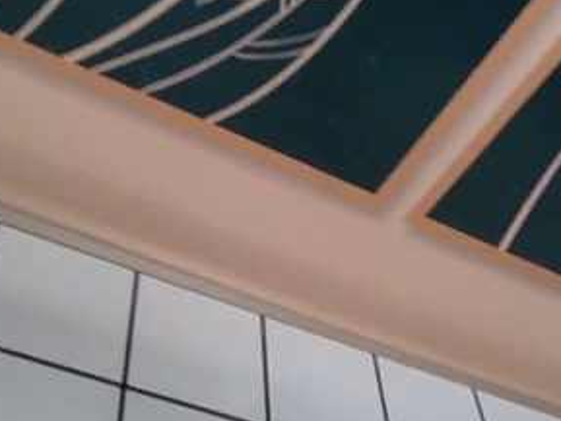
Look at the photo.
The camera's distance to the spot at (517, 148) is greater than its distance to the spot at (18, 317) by 7.8 cm.
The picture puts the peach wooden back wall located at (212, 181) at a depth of 53.2 cm.
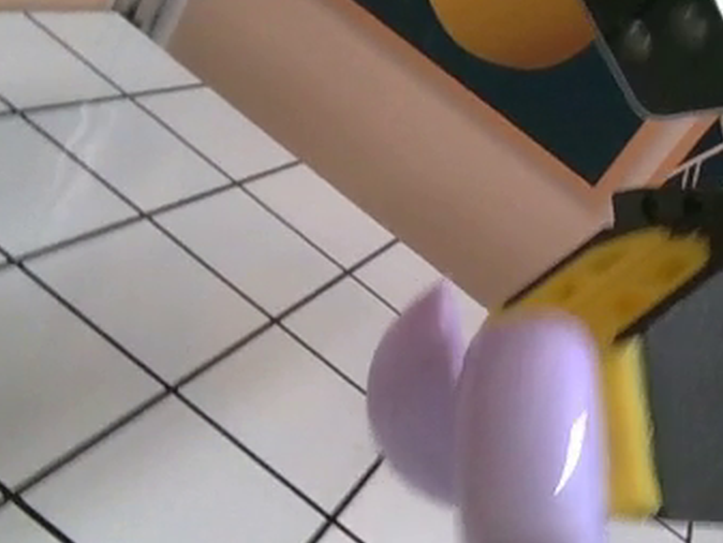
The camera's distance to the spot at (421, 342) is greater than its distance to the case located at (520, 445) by 2.1 cm.
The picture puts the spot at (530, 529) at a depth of 10.6 cm.
